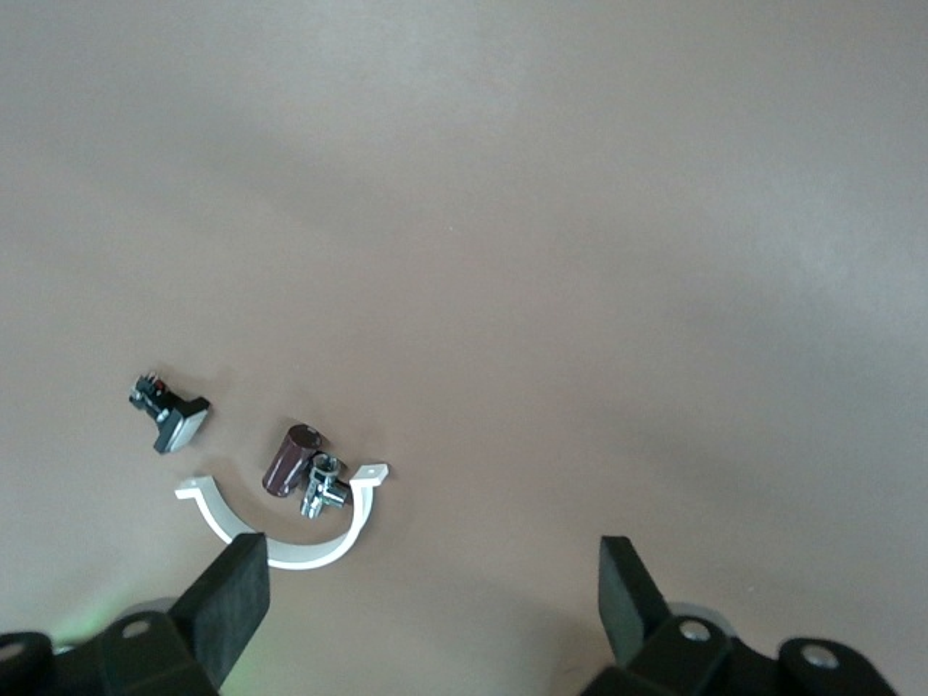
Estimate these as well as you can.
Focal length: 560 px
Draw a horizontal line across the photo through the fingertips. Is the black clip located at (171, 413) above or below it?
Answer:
above
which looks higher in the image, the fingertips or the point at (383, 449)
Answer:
the point at (383, 449)
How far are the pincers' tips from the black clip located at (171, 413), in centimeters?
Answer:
39.3 cm
